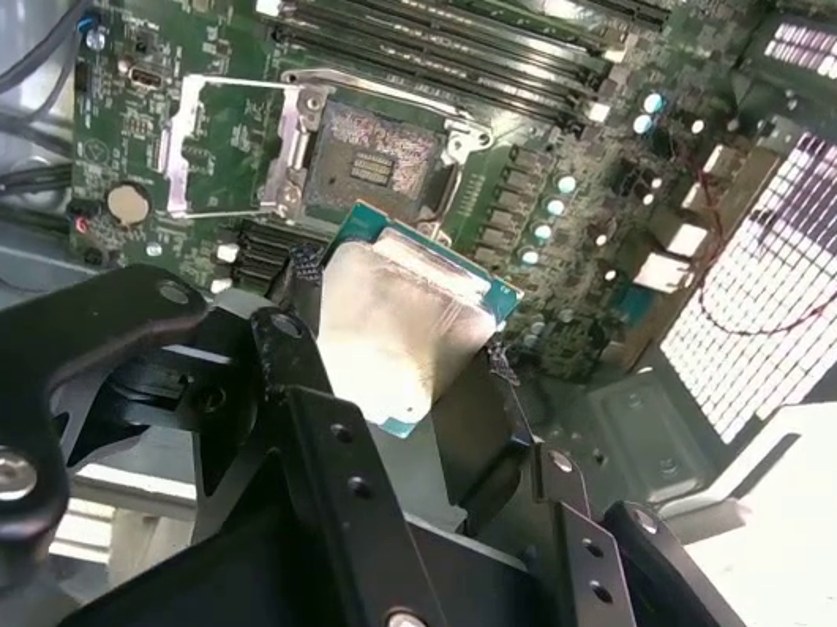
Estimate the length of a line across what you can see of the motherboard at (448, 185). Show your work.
Actual size: about 30.2 cm
Edge pixels: (75, 185), (686, 185)
Size in pixels = 686 - 75 = 611 px
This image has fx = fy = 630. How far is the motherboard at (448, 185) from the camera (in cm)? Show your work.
Depth = focal length * actual size / size in pixels = 630 * 30.2 / 611 = 31.1 cm
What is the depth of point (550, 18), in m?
0.26
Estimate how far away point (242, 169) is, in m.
0.31
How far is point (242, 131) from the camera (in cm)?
29.7
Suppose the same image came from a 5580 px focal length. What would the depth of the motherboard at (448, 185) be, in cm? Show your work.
Depth = focal length * actual size / size in pixels = 5580 * 30.2 / 611 = 275.8 cm
